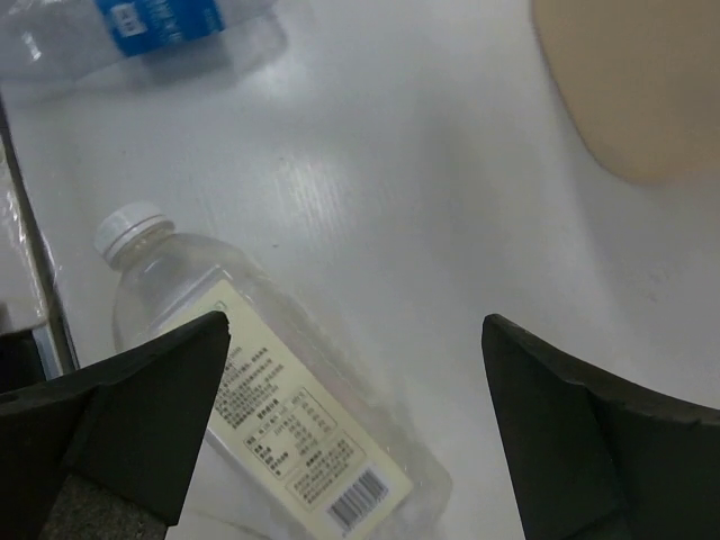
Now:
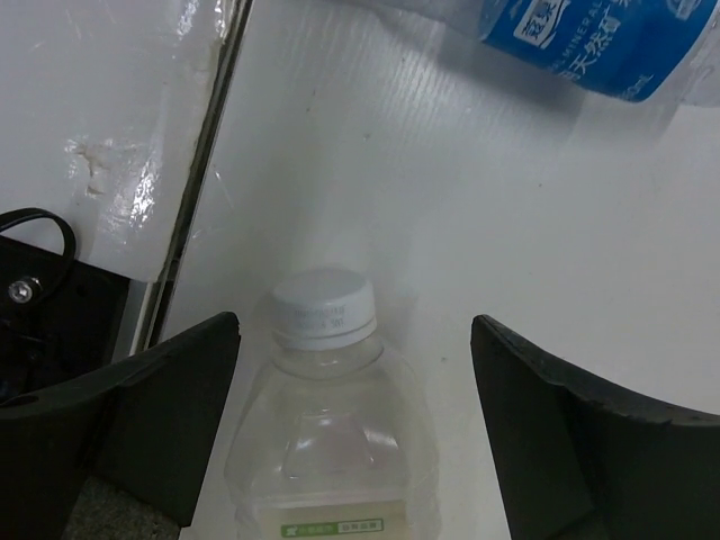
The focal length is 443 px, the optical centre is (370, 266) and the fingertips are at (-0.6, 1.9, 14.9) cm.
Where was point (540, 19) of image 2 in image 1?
[127, 19]
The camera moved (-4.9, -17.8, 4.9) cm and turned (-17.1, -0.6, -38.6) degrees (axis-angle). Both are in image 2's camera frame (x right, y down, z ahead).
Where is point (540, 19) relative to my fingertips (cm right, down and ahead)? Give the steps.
In image 1: (127, 19)
Lens distortion: small
With the camera's turn undone = (127, 19) rotated by (17.1, 0.6, 38.6) degrees = (380, -331)
Disparity in y = -331 - 19 = -350 px
Pixels from centre = -331 - 266 = -597 px
Depth = (focal length × move down - pixels from centre × move ahead) / disparity = (443 × (-17.8) - (-597) × 4.9) / (-350) = (-7885.4 - (-2925.3)) / (-350) = -4960.1 / (-350) = 14.2 cm
Right of the camera = (x - centre x) × depth / focal length = (540 - 370) × 14.2 / 443 = 5.4 cm
Down from the camera = (y - centre y) × depth / focal length = (19 - 266) × 14.2 / 443 = -7.9 cm
Offset = (right, down, depth) - fingertips = (5.4, -7.9, 14.2) - (-0.6, 1.9, 14.9) = (6.0, -9.8, -0.7) cm
If I closed now, would that point be between the fingertips? no
